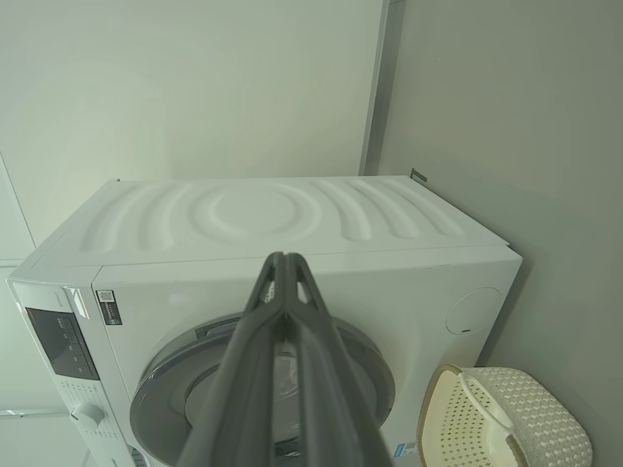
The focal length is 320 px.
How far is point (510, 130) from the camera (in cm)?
52.4
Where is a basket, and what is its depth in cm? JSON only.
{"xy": [495, 422], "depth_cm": 41.7}
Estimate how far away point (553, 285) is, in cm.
44.9
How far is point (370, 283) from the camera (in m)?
0.456
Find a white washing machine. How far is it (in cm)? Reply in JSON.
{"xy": [132, 286], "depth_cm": 41.0}
